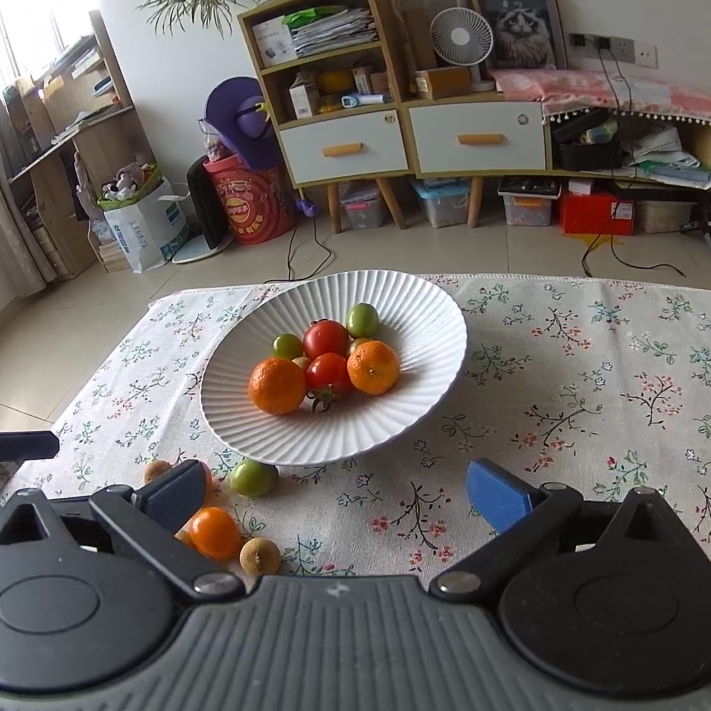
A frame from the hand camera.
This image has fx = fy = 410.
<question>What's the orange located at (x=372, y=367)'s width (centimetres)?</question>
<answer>approximately 3.5 centimetres</answer>
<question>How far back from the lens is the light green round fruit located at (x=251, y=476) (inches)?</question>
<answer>approximately 10.4 inches</answer>
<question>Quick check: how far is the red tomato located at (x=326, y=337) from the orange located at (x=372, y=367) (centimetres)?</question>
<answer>approximately 6.0 centimetres</answer>
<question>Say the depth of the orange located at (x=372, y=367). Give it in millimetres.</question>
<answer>approximately 276 millimetres</answer>
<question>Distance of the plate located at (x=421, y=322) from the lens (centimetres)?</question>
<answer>approximately 31.7 centimetres</answer>
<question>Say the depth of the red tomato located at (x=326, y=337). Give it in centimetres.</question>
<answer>approximately 32.2 centimetres</answer>
